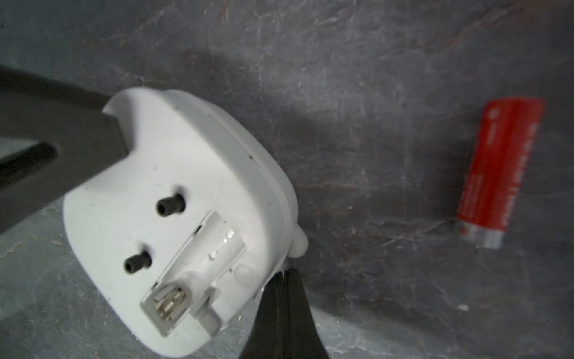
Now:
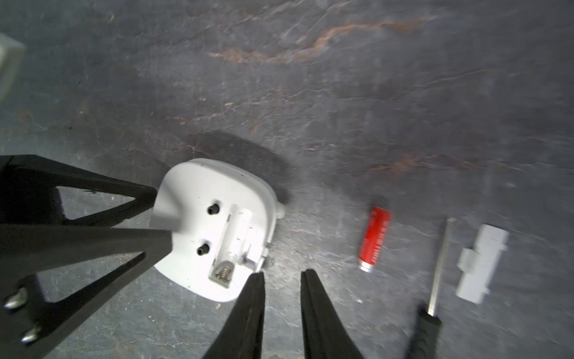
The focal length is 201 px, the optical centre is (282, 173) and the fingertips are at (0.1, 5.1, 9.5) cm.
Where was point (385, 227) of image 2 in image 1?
[532, 139]
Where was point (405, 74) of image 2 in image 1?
out of view
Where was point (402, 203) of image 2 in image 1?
[564, 82]
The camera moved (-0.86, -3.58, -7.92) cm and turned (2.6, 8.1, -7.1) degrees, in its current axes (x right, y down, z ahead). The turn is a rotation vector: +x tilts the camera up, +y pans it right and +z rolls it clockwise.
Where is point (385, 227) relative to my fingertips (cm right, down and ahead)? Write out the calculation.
In image 1: (532, 139)
Lens distortion: small
Corrected for the turn = (532, 139) rotated by (-2.6, -8.1, 7.1) degrees = (471, 177)
Parallax in x = 471 − 385 = 86 px
Pixels from centre = 471 − 282 = 189 px
Depth = (focal length × move right − pixels from centre × move ahead) ÷ parallax = (201 × (-0.86) − 189 × (-7.92)) ÷ 86 = (-172.86 − (-1496.88)) ÷ 86 = 1324.02 ÷ 86 = 15.4 cm
Right of the camera ≈ 7.9 cm
Down from the camera ≈ 3.9 cm
Offset = (right, down, depth) − fingertips = (7.9, 3.9, 15.4) − (0.1, 5.1, 9.5) = (7.8, -1.2, 5.9) cm
If I closed now, would that point be between the fingertips? no
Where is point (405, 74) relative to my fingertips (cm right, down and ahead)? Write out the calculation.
In image 1: out of view, so can't triangulate
Estimated depth ≈ 15.7 cm
Right of the camera ≈ 9.6 cm
Down from the camera ≈ -7.2 cm
Offset = (right, down, depth) − fingertips = (9.6, -7.2, 15.7) − (0.1, 5.1, 9.5) = (9.5, -12.3, 6.2) cm
If I closed now, would that point be between the fingertips? no
